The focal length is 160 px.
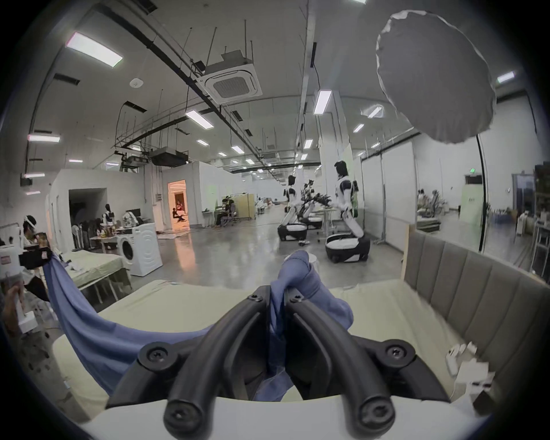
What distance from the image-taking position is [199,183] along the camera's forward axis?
22.323ft

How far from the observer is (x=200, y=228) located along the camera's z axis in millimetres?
6988

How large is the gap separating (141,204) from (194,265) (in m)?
6.123

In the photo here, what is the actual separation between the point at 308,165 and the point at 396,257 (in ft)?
21.560

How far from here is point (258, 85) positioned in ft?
7.941

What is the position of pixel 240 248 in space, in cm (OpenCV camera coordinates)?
(-80.6, 65.2, 370.6)

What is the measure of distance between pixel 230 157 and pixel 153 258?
275.99 inches

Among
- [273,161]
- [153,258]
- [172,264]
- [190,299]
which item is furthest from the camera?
[273,161]

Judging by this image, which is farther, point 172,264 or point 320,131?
point 320,131

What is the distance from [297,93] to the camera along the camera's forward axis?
515.3 centimetres

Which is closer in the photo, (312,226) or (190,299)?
(190,299)

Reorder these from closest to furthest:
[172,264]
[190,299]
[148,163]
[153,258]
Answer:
[190,299] < [153,258] < [172,264] < [148,163]

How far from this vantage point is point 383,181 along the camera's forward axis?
2.736m

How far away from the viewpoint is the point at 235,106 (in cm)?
576.6

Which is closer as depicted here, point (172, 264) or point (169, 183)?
point (172, 264)

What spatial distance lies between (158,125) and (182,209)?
14.070ft

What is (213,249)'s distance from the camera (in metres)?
3.708

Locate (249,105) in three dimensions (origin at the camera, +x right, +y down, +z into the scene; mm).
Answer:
(-1086, -4879, 5811)

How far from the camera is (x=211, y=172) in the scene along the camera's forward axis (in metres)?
7.709

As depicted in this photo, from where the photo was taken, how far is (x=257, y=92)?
2.683 m

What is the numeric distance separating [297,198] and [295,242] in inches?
41.27

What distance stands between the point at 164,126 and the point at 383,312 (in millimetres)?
6041

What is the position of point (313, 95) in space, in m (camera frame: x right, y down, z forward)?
(1.592, -5.100, 5.270)
